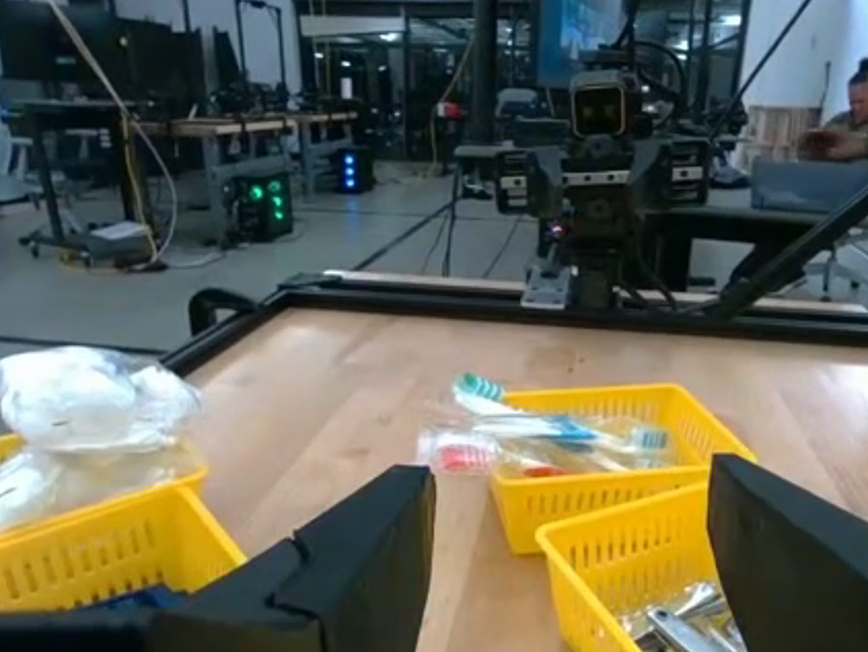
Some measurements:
What's the camera depth reading for the yellow tray near (535, 500) in cm?
35.4 cm

Tell me whether the yellow tray near (535, 500) is above or below the gripper axis in the wrist view, and how far. Report lengths in cm.
down by 13.6 cm

